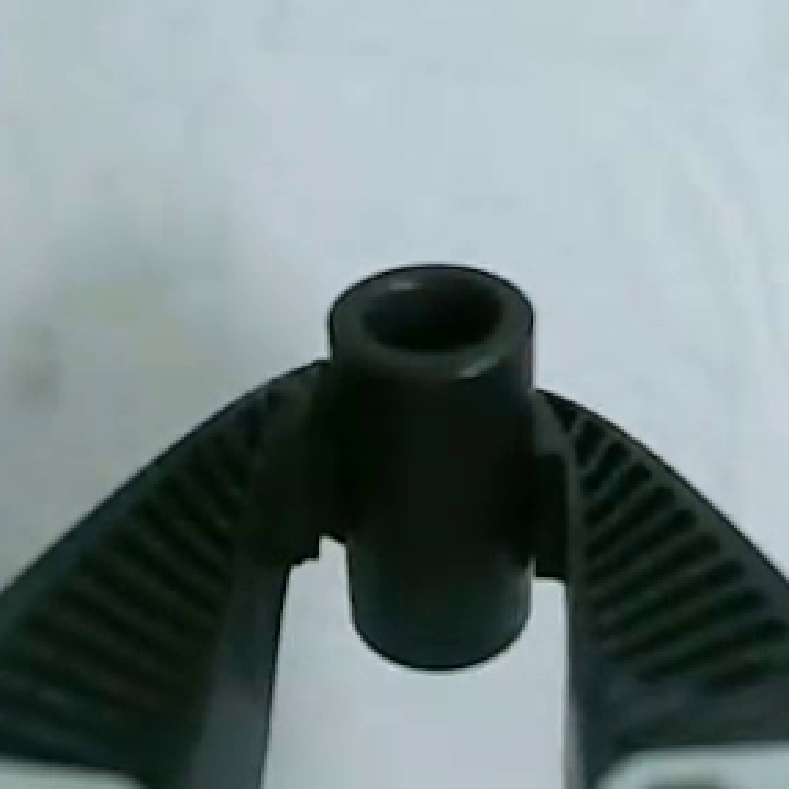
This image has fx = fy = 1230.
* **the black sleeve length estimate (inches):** 1.7
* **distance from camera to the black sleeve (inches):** 4.7
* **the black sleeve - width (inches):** 0.8
